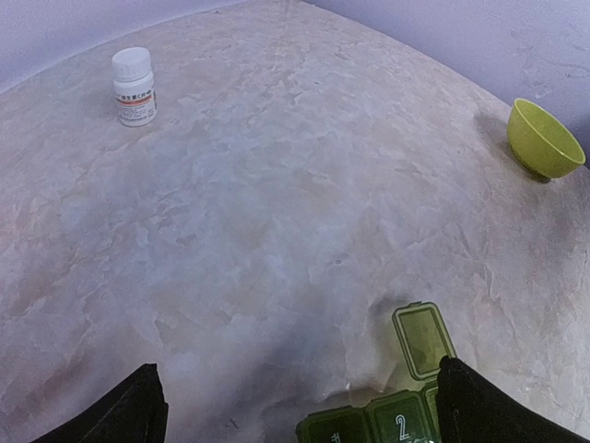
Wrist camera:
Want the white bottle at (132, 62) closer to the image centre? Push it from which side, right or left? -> left
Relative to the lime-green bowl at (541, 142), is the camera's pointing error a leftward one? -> yes
